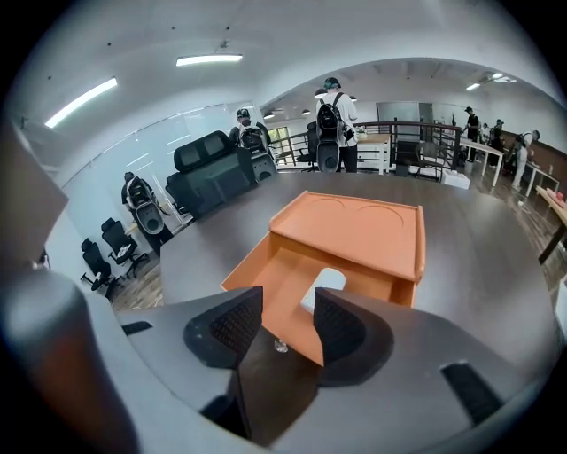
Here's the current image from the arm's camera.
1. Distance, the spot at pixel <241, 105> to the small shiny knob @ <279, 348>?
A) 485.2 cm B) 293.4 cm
A
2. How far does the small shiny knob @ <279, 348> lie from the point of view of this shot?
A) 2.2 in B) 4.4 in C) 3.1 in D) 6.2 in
D
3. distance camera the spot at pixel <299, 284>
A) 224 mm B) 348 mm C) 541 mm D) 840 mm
A
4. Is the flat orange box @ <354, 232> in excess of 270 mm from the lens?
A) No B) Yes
A
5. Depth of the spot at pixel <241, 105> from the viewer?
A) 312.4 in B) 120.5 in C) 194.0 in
B
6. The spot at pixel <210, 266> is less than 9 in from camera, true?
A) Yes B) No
B
